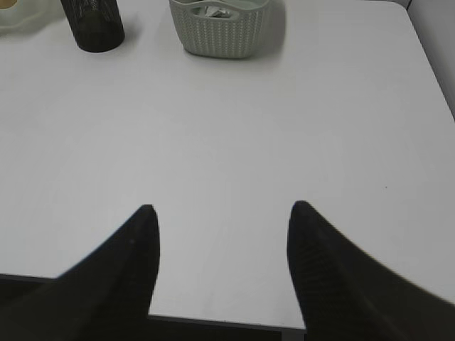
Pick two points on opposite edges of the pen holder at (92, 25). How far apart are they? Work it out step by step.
Physical span ~ 7.3 cm
Edge pixels: (71, 28), (119, 16)
Span in the image = sqrt((119 - 71)**2 + (28 - 16)**2) = 49 px
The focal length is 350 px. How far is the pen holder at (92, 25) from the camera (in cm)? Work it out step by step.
Depth = focal length * physical span / span in the image = 350 * 7.3 / 49 = 52.1 cm
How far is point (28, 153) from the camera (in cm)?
41.7
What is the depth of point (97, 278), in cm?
7.6
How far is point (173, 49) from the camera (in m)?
0.550
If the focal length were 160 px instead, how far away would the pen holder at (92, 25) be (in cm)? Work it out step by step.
Depth = focal length * physical span / span in the image = 160 * 7.3 / 49 = 23.8 cm
